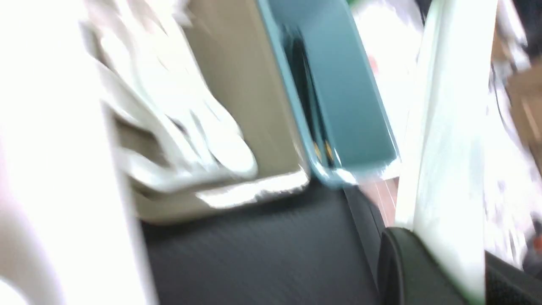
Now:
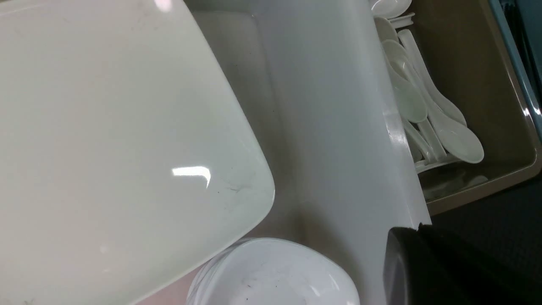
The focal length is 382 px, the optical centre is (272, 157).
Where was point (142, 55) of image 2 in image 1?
out of view
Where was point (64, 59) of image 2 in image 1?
out of view
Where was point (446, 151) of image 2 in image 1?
[216, 159]
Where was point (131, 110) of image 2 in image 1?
out of view
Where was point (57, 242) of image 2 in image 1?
out of view
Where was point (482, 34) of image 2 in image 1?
[254, 45]
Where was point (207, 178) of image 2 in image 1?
out of view
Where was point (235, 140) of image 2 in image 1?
out of view
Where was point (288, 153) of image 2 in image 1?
out of view
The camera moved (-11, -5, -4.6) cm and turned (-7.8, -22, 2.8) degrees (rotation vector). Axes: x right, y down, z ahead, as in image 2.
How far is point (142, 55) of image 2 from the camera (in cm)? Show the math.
Match in image 1: out of view, so can't triangulate
Depth by eye ≈ 33.0 cm
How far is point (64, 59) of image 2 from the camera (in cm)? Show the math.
Match in image 1: out of view, so can't triangulate
Depth by eye ≈ 30.9 cm
